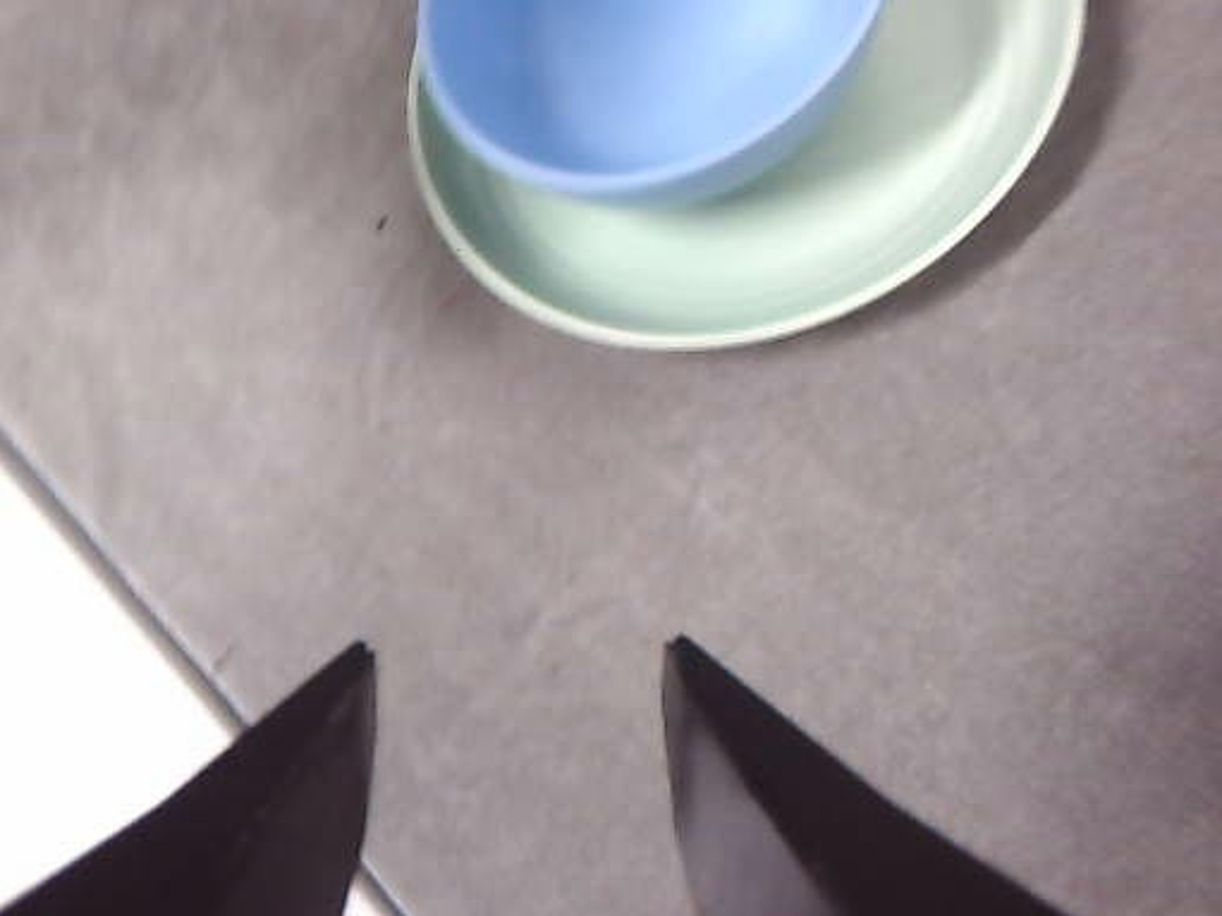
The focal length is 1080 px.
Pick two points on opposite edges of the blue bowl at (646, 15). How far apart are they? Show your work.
Actual size ≈ 12.8 cm
Opposite edges: (419, 25), (871, 25)
Size in the image = 871 − 419 = 452 px
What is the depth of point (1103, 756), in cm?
26.0
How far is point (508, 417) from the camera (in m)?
0.343
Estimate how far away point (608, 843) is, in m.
0.295
